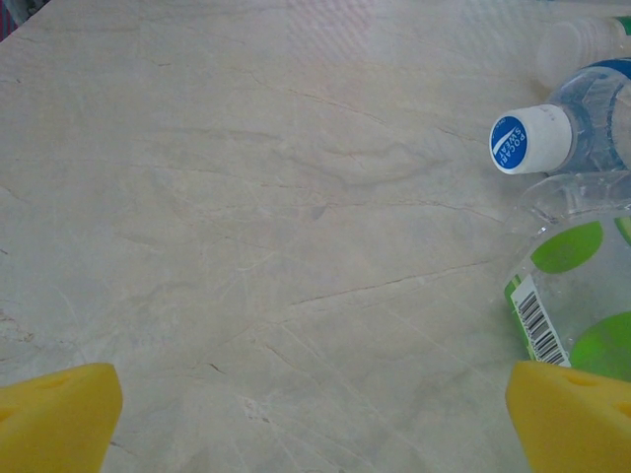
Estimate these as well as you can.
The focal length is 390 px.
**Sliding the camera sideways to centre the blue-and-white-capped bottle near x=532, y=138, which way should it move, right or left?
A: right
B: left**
A: right

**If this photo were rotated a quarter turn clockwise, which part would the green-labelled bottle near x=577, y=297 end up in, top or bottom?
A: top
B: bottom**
B: bottom

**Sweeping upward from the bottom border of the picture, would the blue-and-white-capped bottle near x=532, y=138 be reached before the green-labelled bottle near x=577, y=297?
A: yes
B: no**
B: no

